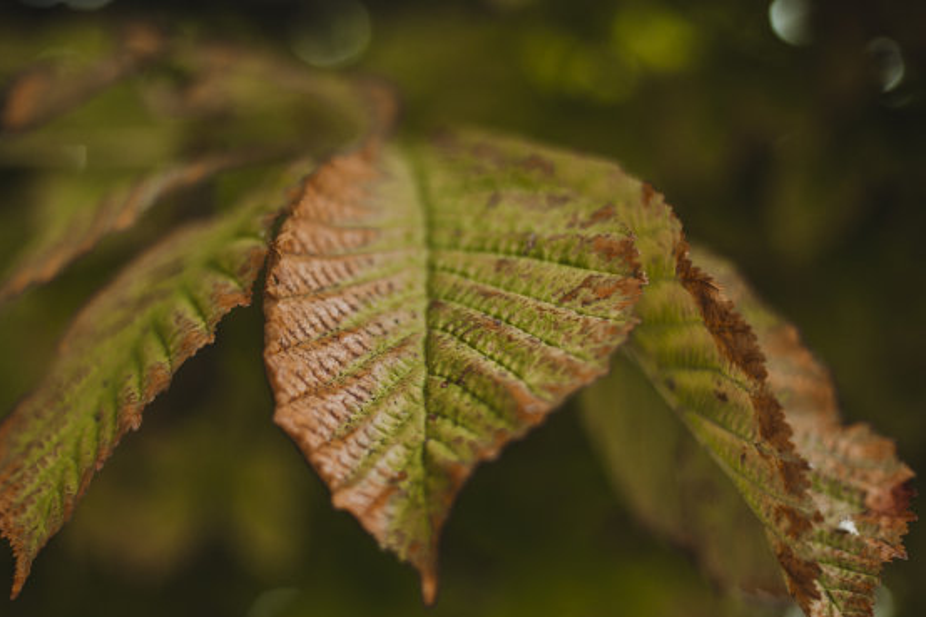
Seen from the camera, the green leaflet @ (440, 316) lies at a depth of 23 cm.
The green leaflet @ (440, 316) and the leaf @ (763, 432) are 7 cm apart.
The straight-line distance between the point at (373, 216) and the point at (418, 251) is 2 cm.
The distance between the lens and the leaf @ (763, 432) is 22 cm.
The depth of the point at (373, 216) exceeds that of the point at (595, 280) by 4 cm.
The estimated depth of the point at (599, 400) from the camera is 31 cm.
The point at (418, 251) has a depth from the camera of 25 cm.
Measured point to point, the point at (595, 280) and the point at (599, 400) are 9 cm apart.
